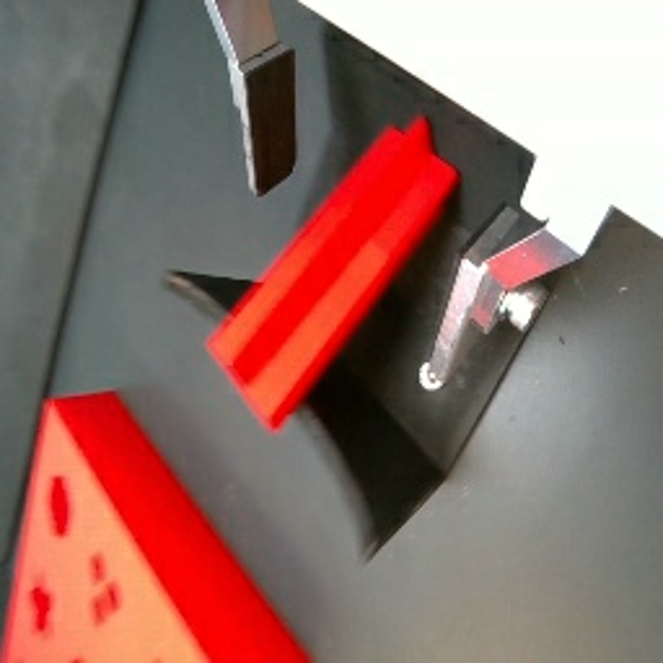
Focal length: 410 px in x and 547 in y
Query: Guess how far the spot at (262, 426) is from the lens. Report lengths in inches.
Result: 9.6
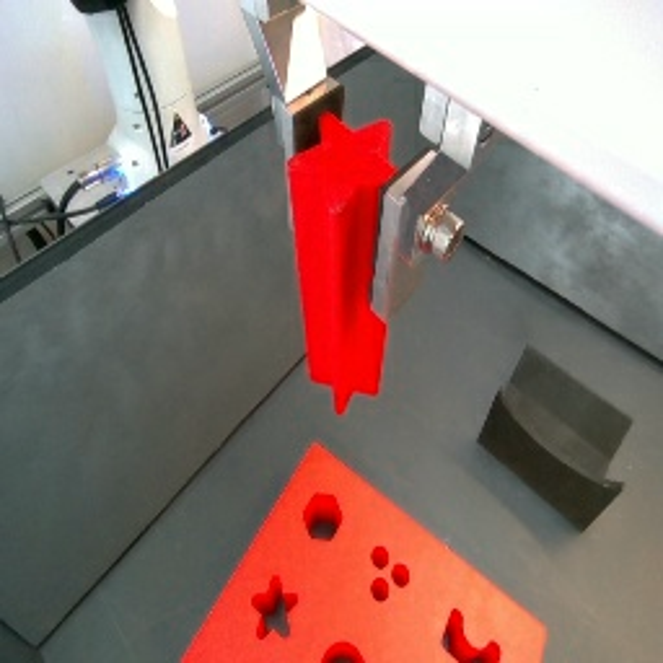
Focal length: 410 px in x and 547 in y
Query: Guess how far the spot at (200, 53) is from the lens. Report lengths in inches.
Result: 34.5
